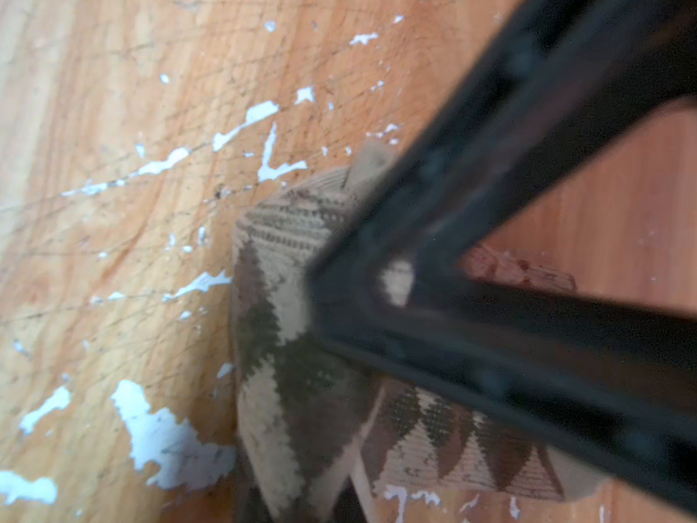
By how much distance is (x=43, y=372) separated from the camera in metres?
0.078

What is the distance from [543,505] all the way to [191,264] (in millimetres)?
197

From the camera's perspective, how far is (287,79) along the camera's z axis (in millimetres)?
114

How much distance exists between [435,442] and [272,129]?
0.106 meters

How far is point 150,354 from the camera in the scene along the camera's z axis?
3.61 inches

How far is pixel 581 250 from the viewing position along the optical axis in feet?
0.723

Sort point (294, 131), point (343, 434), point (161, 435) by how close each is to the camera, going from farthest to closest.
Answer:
1. point (294, 131)
2. point (161, 435)
3. point (343, 434)

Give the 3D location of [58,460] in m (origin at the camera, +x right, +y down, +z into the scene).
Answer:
(-0.064, 0.041, 0.080)

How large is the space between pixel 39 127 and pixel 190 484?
3.46 inches

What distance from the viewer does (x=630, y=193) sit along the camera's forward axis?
0.254m

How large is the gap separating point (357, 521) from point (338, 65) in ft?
0.379

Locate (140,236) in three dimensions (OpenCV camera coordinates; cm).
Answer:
(-5.1, -0.6, 9.0)

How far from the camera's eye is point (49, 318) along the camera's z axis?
0.259 feet

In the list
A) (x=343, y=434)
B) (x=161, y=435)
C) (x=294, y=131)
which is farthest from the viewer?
(x=294, y=131)

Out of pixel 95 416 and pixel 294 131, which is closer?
pixel 95 416

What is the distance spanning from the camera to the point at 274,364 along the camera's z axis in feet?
0.244

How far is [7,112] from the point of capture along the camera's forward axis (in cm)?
7.4

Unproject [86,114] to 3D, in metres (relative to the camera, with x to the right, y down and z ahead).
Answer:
(-0.061, -0.032, 0.083)

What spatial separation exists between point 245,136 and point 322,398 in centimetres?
7.0

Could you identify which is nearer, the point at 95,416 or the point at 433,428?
the point at 95,416

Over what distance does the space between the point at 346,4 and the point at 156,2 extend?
2.41 inches

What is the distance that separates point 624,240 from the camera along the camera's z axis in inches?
9.81
